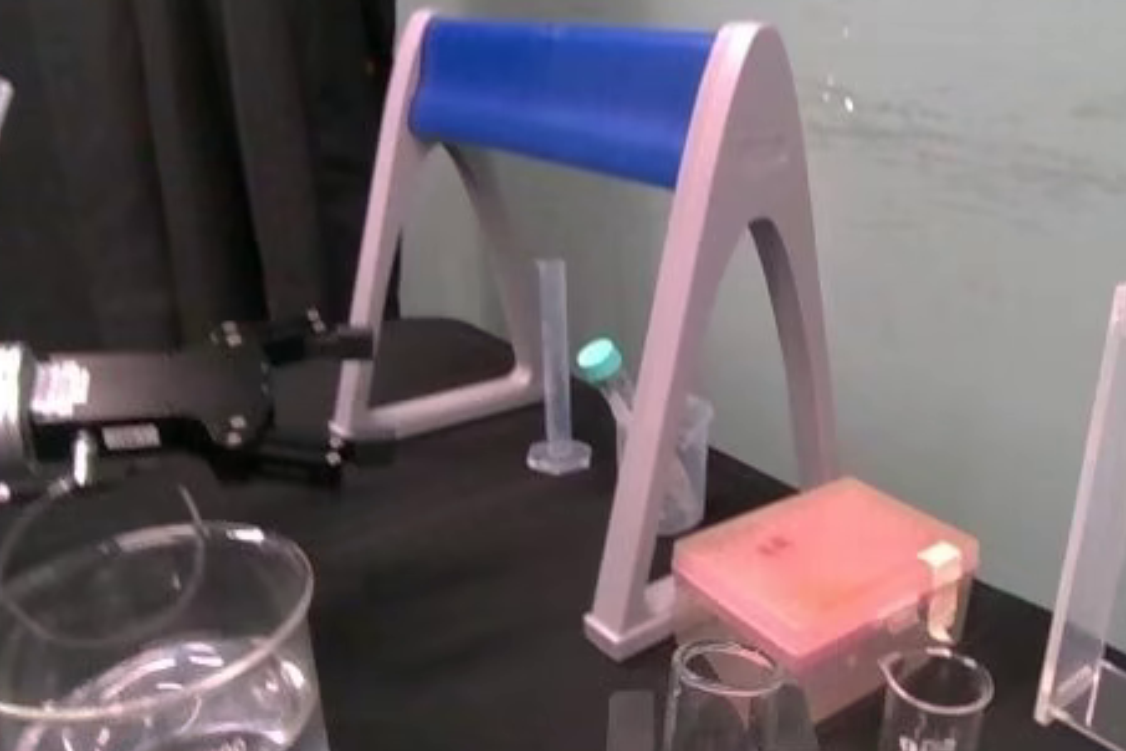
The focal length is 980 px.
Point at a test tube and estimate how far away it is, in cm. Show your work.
Position in the image: (558, 453)
Edges: (559, 259), (559, 473)
Apparent size = 473 − 259 = 214 px
Real size ≈ 13.6 cm
Distance from the camera = focal length × real size / apparent size = 980 × 13.6 / 214 = 62.3 cm
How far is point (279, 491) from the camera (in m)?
0.601
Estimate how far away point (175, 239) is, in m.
1.033
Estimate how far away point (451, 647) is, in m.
0.456
